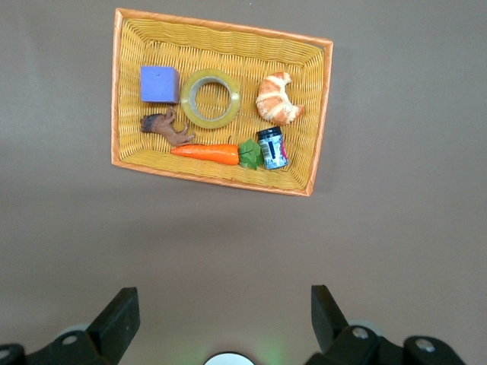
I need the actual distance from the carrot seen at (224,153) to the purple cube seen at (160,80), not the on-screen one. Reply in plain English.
Roughly 0.180 meters.
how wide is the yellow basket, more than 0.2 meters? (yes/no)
Yes.
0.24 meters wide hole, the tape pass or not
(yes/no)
Yes.
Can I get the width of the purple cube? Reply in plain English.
I'd say 0.067 meters.
